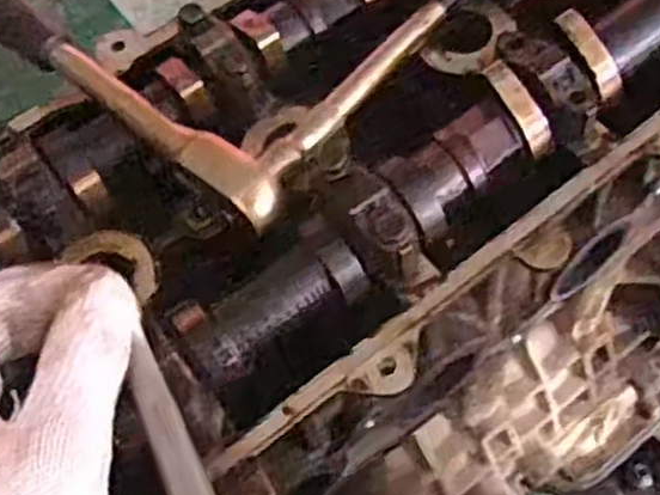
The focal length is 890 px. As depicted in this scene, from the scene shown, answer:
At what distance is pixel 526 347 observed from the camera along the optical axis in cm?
54.5

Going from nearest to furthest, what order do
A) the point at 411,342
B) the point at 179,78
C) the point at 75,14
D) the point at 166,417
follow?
the point at 166,417 → the point at 411,342 → the point at 179,78 → the point at 75,14

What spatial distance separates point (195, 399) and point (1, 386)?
0.058 m

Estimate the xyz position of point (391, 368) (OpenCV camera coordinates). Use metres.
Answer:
(0.021, 0.040, 0.299)

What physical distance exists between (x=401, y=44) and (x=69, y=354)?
176 millimetres

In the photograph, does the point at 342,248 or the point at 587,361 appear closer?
the point at 342,248

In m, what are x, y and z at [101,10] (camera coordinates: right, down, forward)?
(-0.291, -0.302, 1.116)

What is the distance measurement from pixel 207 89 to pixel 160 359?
11.3 centimetres

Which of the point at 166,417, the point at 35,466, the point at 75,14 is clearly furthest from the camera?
the point at 75,14

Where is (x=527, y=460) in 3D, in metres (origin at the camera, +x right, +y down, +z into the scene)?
(0.130, 0.140, 0.588)

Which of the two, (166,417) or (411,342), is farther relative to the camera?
(411,342)

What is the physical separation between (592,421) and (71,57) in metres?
0.471

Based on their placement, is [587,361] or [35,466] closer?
[35,466]

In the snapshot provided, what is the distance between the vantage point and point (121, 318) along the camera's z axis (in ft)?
0.884

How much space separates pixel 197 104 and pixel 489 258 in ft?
0.406

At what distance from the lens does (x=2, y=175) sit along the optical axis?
322mm

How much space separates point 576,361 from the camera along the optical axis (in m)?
0.578

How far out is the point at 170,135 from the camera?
0.323 metres

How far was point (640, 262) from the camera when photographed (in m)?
0.519

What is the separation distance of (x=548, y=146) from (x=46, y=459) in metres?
0.200

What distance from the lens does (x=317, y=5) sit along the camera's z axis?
0.361 metres

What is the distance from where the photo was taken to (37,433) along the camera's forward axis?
233mm

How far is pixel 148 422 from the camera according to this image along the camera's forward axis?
0.878ft
